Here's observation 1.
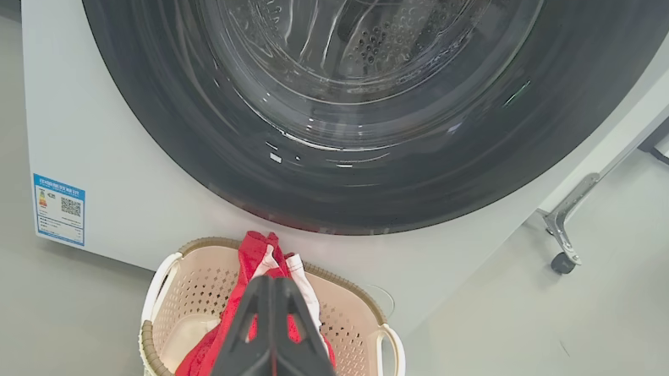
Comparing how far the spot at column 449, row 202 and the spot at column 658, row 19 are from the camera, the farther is the spot at column 449, row 202.
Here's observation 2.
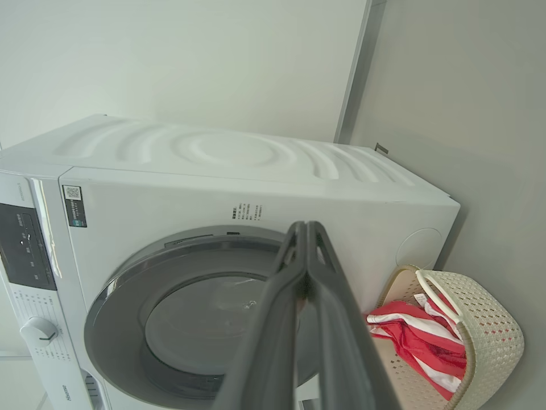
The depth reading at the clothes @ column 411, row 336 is 469 millimetres.
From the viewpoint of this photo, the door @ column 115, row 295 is 422 millimetres away.
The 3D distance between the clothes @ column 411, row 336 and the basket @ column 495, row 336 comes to 153 millimetres.
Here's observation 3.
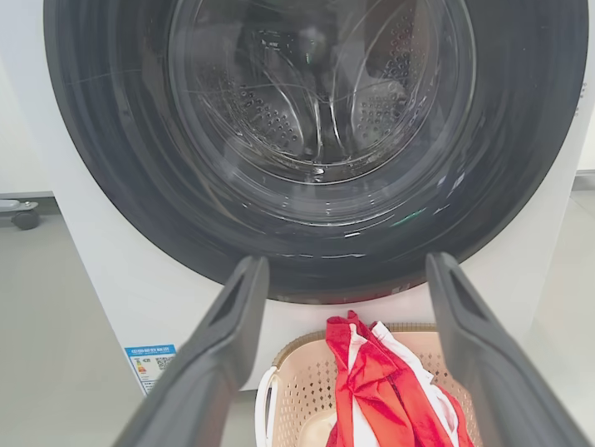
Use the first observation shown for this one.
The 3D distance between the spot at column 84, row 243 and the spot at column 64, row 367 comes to 171 millimetres.
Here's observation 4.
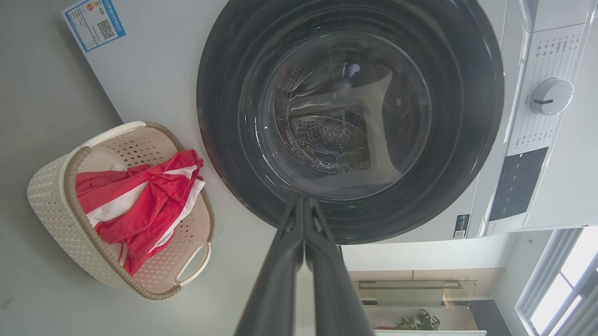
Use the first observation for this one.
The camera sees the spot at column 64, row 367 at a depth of 394 millimetres.
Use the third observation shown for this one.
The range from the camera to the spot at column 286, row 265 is 454 millimetres.
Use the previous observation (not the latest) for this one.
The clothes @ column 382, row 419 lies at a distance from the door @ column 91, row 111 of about 401 millimetres.
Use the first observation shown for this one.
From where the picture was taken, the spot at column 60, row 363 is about 394 millimetres away.
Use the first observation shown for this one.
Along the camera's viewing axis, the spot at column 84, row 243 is 504 millimetres out.
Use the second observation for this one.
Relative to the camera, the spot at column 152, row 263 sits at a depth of 422 millimetres.
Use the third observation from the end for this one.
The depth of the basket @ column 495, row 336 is 338 millimetres.
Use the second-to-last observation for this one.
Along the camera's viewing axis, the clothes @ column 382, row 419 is 398 millimetres out.
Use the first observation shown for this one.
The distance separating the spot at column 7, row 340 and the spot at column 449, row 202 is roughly 488 millimetres.
